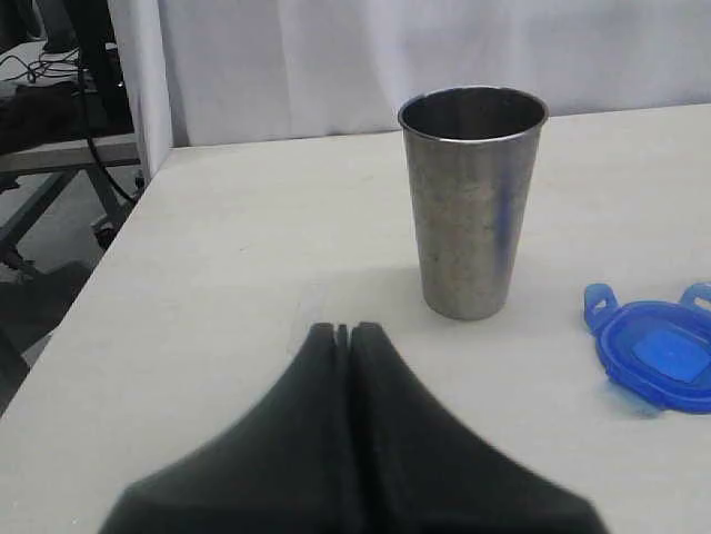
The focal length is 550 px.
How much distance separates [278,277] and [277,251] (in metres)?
0.04

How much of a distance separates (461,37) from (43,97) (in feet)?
1.88

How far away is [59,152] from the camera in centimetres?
73.9

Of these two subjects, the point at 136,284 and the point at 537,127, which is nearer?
the point at 537,127

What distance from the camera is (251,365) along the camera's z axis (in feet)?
1.22

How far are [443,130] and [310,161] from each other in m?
0.28

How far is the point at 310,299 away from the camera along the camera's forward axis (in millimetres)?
423

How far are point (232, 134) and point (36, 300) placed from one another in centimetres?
105.7

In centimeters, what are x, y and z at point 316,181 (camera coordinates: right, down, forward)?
(-4.0, -6.5, 58.6)

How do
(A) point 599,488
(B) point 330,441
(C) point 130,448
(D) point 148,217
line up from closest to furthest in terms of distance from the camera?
(B) point 330,441, (A) point 599,488, (C) point 130,448, (D) point 148,217

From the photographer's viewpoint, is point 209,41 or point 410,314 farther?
point 209,41

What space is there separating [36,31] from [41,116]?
0.865ft

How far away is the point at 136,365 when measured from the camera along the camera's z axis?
382mm

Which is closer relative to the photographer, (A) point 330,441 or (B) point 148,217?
(A) point 330,441

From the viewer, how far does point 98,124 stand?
2.500ft

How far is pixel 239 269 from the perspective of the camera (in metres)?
0.47

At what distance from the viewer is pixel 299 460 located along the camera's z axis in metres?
0.06

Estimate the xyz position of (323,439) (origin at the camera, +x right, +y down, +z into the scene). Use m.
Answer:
(-0.004, 0.025, 0.070)

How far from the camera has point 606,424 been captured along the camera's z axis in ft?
1.01

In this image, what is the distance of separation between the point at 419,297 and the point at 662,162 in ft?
1.03

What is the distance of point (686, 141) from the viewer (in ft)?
1.92

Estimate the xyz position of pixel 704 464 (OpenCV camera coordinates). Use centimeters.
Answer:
(18.1, 11.4, 28.3)

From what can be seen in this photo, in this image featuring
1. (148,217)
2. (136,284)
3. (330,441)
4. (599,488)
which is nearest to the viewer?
(330,441)
